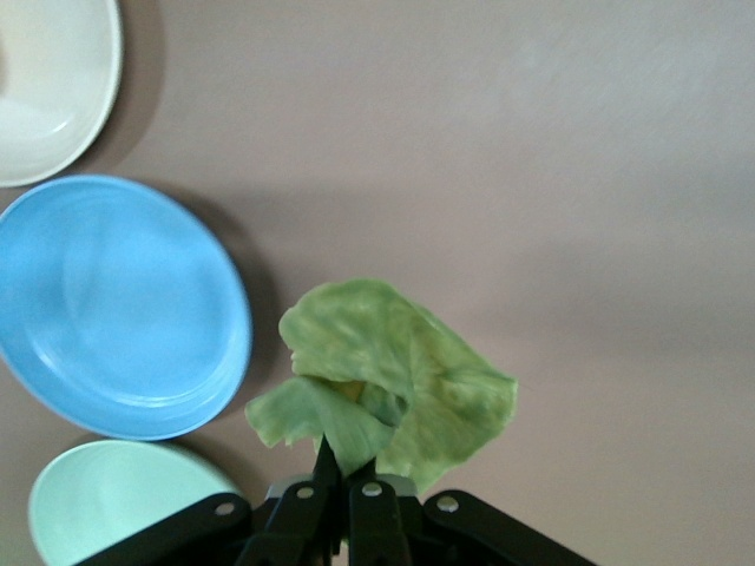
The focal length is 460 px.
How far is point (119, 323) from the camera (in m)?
0.339
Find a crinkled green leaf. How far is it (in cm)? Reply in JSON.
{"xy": [389, 383], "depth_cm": 14.4}
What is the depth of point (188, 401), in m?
0.341
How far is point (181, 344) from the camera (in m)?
0.336
